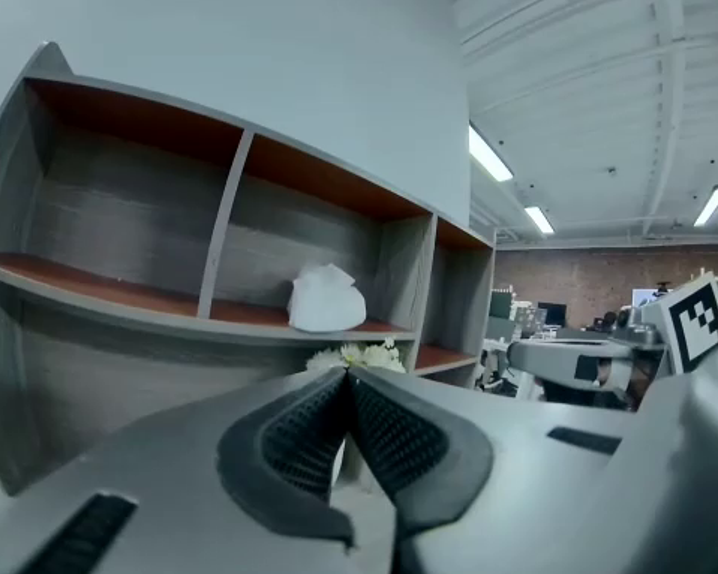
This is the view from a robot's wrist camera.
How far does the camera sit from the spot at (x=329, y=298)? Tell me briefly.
Maybe 263 millimetres.
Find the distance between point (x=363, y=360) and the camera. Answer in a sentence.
It's about 320 millimetres away.
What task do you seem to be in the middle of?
Handling items at a shelf
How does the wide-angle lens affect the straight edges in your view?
They look curved
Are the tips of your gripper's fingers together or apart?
Together, so closed
